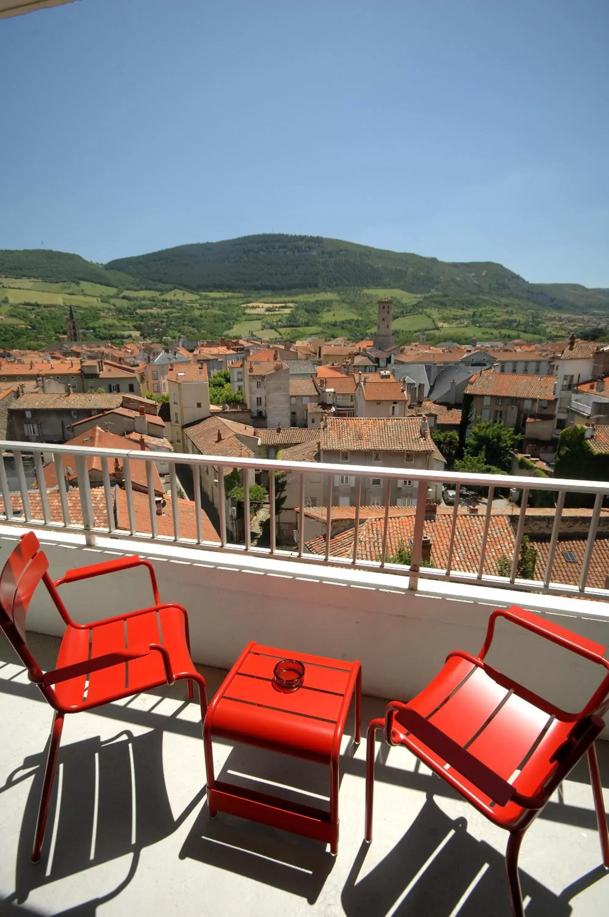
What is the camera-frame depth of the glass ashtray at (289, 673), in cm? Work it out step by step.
Edges: (289, 659), (289, 691)
True size across the line of sight ≈ 13.0 cm
Apparent size = 691 - 659 = 32 px
Focal length ≈ 430 px
Distance from the camera = focal length × true size / apparent size = 430 × 13.0 / 32 = 174.7 cm
